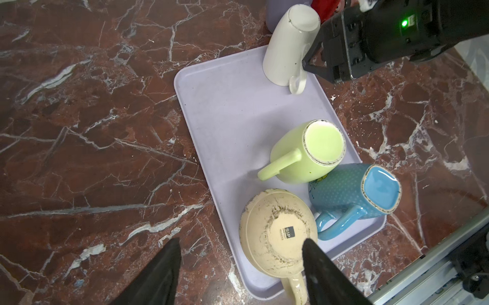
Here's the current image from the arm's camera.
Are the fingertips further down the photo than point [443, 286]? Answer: No.
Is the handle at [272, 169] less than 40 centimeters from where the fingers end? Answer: yes
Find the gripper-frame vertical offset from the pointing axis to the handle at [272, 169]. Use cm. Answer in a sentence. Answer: The up/down offset of the handle at [272, 169] from the tool axis, in the gripper frame, is 4 centimeters down.
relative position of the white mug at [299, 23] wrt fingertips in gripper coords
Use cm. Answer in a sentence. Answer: Go 9 centimeters to the right, 13 centimeters up and 25 centimeters forward.
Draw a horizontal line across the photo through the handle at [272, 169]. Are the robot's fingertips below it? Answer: Yes.
